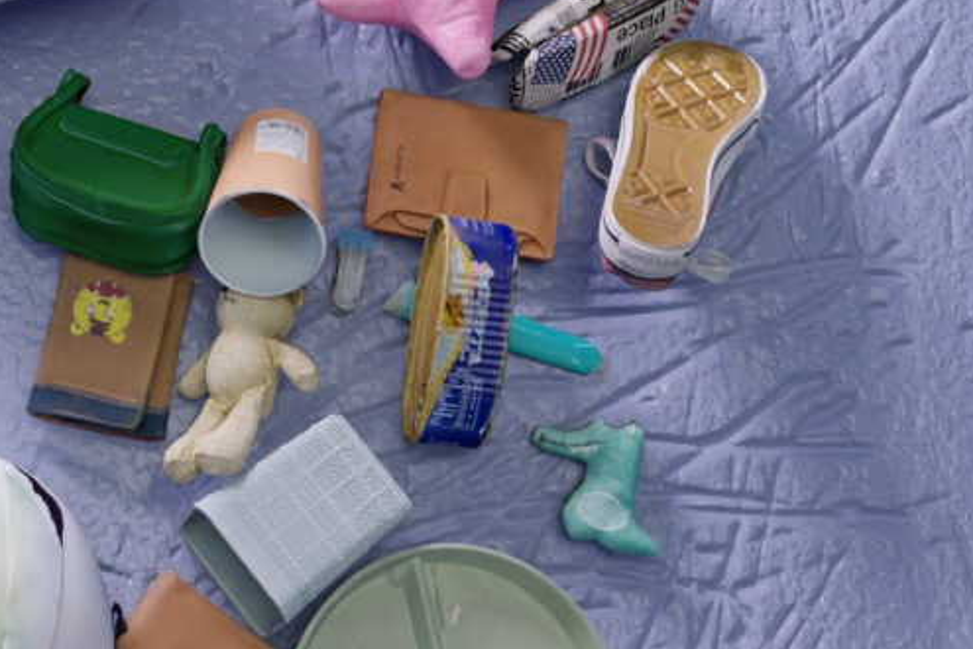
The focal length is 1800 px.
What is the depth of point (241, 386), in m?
1.091
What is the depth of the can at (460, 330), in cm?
115.4
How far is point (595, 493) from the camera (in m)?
1.161
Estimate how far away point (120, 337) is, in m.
1.141
